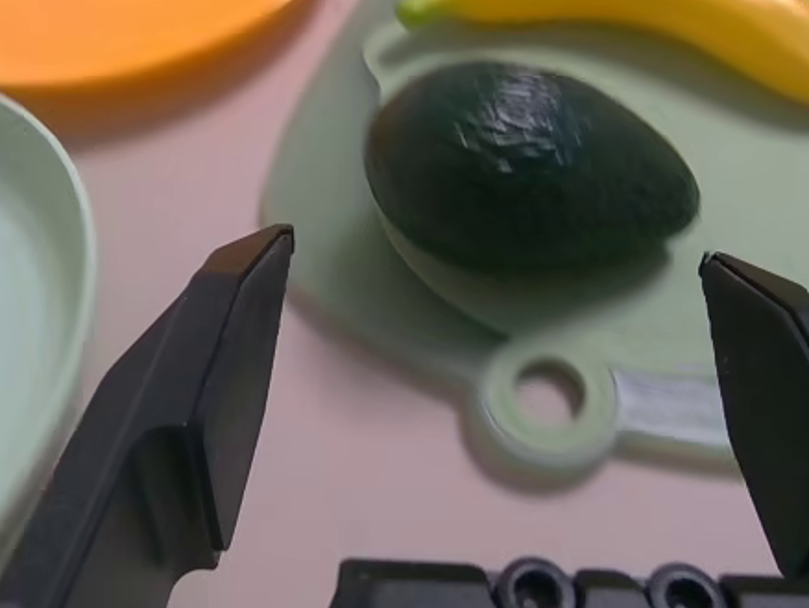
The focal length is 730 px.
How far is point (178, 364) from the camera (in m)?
0.086
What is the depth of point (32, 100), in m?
0.255
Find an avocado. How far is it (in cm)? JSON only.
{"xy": [508, 169], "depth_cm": 17.3}
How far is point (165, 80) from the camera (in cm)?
27.1
